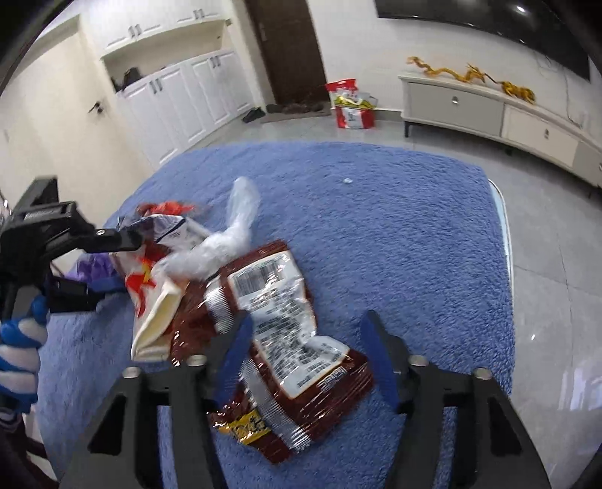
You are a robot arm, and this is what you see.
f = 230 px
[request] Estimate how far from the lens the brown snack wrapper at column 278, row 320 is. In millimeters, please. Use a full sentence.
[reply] From the viewpoint of this photo, the brown snack wrapper at column 278, row 320 is 108 millimeters away.
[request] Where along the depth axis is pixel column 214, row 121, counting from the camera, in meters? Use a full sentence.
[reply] In camera coordinates, pixel column 214, row 121 has a depth of 1.918 meters.
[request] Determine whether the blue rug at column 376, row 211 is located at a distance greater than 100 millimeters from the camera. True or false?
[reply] True.
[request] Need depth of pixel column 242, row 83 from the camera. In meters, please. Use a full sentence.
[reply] From the lens, pixel column 242, row 83 is about 2.013 meters away.
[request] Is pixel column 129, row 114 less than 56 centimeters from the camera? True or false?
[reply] False.
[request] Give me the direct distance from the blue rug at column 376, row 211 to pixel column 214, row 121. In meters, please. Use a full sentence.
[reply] The blue rug at column 376, row 211 and pixel column 214, row 121 are 2.400 meters apart.
